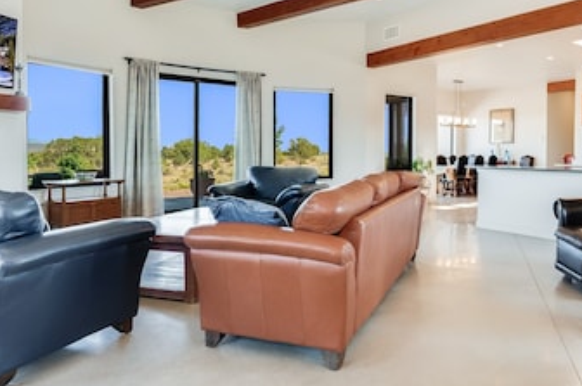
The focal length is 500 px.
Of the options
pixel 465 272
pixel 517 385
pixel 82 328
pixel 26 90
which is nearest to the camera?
pixel 517 385

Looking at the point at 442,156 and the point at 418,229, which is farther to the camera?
the point at 442,156

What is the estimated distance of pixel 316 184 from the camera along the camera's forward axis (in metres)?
6.97

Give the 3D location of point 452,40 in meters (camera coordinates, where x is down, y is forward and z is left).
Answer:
(-2.27, 7.06, -2.42)

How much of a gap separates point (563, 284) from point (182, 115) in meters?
5.60

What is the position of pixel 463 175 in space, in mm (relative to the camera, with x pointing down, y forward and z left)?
(-420, 11326, -4069)

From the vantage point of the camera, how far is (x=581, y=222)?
430cm

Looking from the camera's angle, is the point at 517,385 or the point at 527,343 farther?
the point at 527,343

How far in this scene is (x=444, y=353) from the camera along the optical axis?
2.73 m

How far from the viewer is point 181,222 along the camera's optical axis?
14.8ft

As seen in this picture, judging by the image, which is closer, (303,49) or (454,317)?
(454,317)

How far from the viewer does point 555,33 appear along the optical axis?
6.85 meters

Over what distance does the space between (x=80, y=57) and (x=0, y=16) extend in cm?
121

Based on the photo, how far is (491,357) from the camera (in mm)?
2674

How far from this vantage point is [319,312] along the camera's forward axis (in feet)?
8.38

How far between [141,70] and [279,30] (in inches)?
97.6

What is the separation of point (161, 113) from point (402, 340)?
217 inches

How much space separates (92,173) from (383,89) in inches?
201

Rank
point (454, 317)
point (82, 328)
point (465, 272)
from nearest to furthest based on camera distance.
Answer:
point (82, 328)
point (454, 317)
point (465, 272)

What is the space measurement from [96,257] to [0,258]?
0.51 m

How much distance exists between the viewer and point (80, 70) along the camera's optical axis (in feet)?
21.2

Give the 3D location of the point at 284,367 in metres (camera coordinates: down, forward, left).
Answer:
(0.90, 2.65, 0.02)

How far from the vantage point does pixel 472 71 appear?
34.0ft
